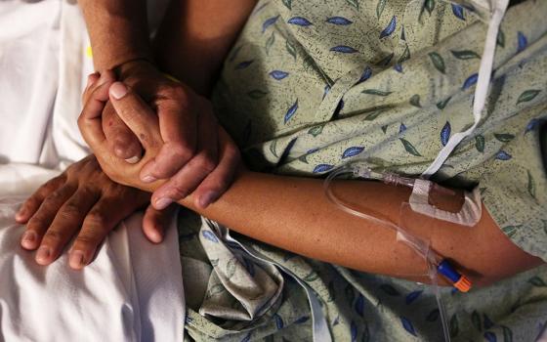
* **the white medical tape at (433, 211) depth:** 75 centimeters
